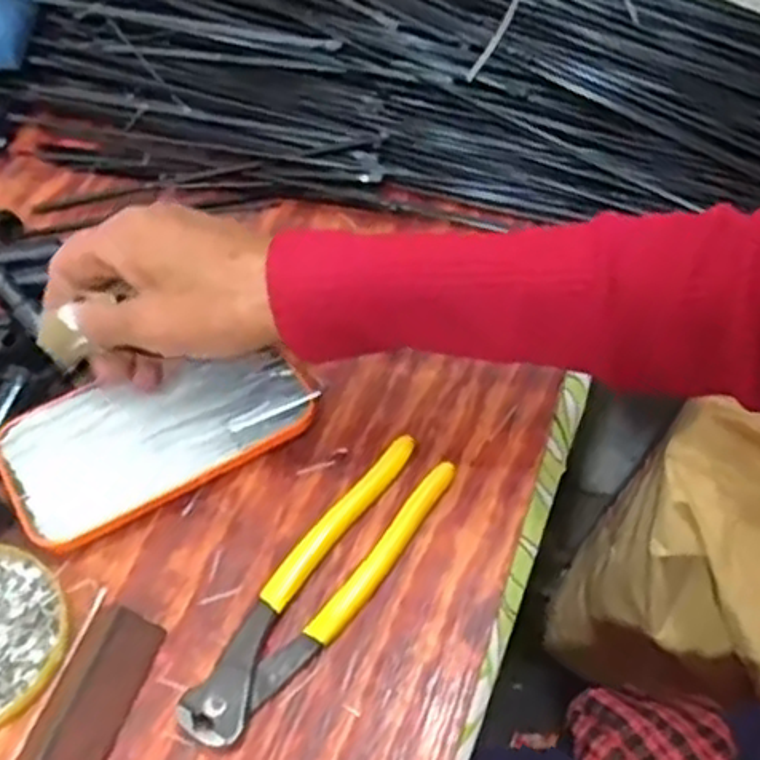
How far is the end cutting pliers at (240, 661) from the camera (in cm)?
42.9
